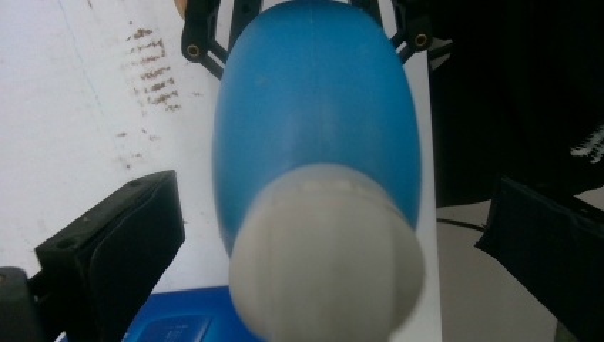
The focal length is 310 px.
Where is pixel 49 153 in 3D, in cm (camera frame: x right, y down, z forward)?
(-25.1, -1.8, 30.4)

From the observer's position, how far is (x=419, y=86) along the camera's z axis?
273mm

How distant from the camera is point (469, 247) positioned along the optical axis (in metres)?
1.084

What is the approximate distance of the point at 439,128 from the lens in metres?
0.417

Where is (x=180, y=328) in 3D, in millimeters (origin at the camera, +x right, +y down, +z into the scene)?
(-115, 148, 290)

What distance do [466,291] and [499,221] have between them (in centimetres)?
124.4

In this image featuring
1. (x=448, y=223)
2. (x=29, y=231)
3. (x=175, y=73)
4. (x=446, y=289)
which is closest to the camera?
(x=175, y=73)

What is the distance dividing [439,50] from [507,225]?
0.430m

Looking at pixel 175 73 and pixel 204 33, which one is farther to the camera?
pixel 175 73

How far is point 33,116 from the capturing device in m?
0.292

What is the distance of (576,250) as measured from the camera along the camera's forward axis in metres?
0.079

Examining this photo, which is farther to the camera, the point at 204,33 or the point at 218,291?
the point at 218,291

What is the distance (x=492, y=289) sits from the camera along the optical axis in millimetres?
1135

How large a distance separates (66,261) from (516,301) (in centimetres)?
145.5

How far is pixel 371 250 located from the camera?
0.045m

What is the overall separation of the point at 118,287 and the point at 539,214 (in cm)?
11.7

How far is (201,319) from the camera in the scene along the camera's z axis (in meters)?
0.297
